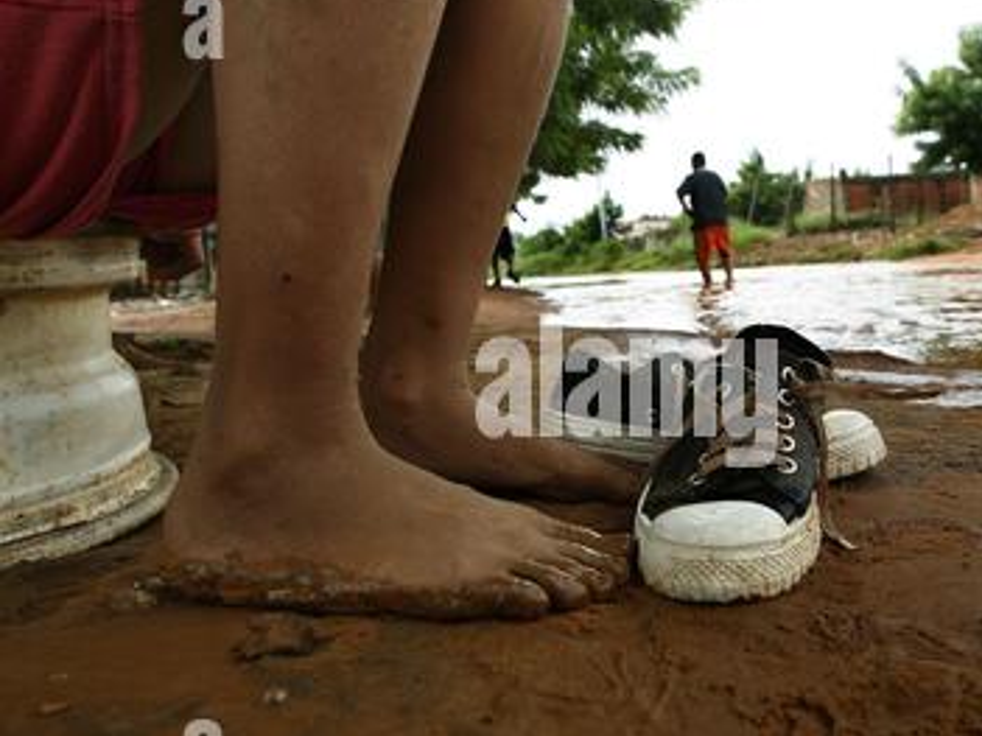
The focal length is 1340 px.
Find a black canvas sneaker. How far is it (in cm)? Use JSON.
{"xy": [675, 395], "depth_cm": 93.6}
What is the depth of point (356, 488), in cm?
71.5
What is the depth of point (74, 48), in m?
0.697
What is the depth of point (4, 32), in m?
0.688
